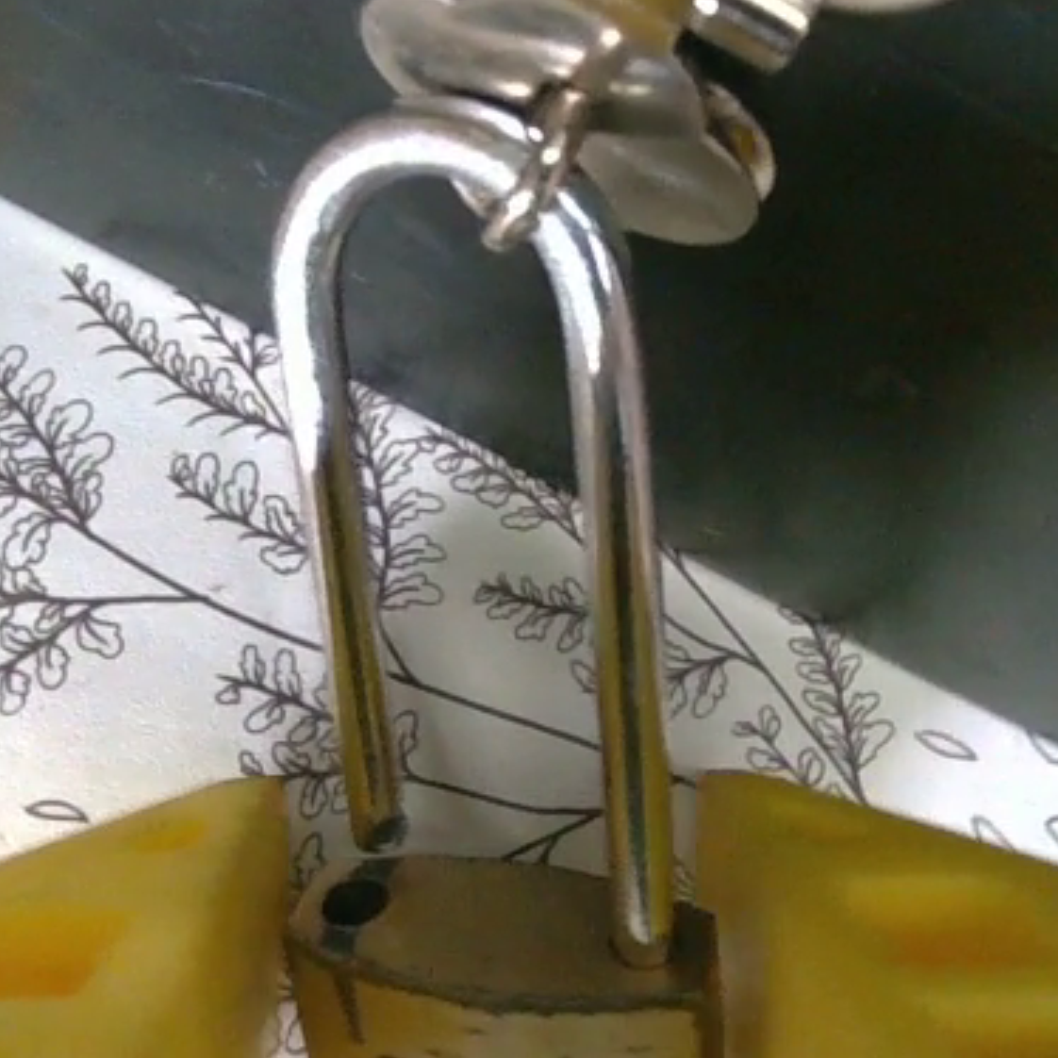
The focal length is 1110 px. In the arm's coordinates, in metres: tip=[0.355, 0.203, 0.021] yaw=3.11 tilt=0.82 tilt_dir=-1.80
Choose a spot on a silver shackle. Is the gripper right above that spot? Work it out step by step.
Silver shackle: at (465, 159)
Spot straight below the gripper: (491, 833)
Gap right in the picture: about -0.009 m
Gap up in the picture: about 0.037 m
Picture right, in the arm's axes = (cos(yaw), sin(yaw)) = (cos(3.11), sin(3.11)) = (-1.000, 0.032)
Picture up, in the arm's axes = (-sin(yaw), cos(yaw)) = (-0.032, -1.000)
Move = gap right * picture right + gap up * picture up = -0.009 * (-1.000, 0.032) + 0.037 * (-0.032, -1.000) = (0.008, -0.037) m
Target = tip + move = (0.355, 0.203) + (0.008, -0.037) = (0.363, 0.166) m
Distance to move = sqrt(0.008^2 + (-0.037)^2) = 0.038 m
Lined up (within 0.02 m)? 0.038 >= 0.02, so no
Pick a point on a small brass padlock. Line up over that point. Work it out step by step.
Small brass padlock: at (496, 980)
Spot straight below the gripper: (491, 833)
Gap right in the picture: about -0.003 m
Gap up in the picture: about -0.010 m
Picture right, in the arm's axes = (cos(yaw), sin(yaw)) = (cos(3.11), sin(3.11)) = (-1.000, 0.032)
Picture up, in the arm's axes = (-sin(yaw), cos(yaw)) = (-0.032, -1.000)
Move = gap right * picture right + gap up * picture up = -0.003 * (-1.000, 0.032) + (-0.010) * (-0.032, -1.000) = (0.003, 0.010) m
Target = tip + move = (0.355, 0.203) + (0.003, 0.010) = (0.358, 0.213) m
Distance to move = sqrt(0.003^2 + 0.010^2) = 0.010 m
Lined up to begin with (within 0.02 m)? 0.010 < 0.02, so yes
